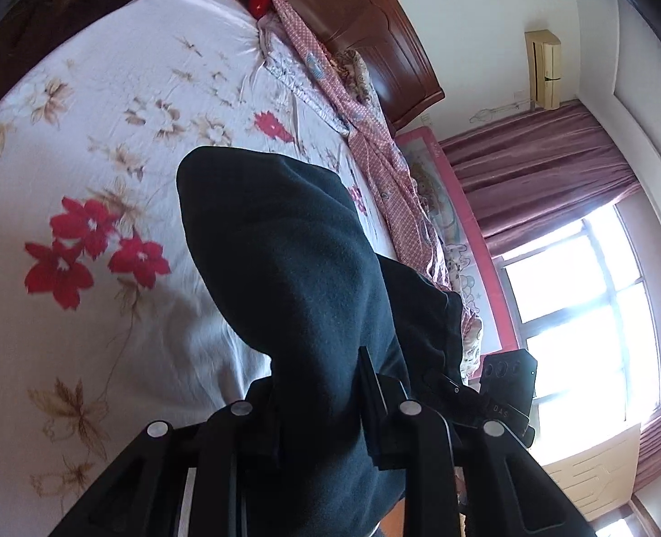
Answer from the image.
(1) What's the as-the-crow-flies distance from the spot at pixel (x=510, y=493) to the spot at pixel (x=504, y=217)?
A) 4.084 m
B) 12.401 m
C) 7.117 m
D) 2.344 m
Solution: D) 2.344 m
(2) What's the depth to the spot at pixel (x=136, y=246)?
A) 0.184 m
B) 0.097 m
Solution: A) 0.184 m
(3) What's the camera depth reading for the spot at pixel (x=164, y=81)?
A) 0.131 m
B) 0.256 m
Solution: B) 0.256 m
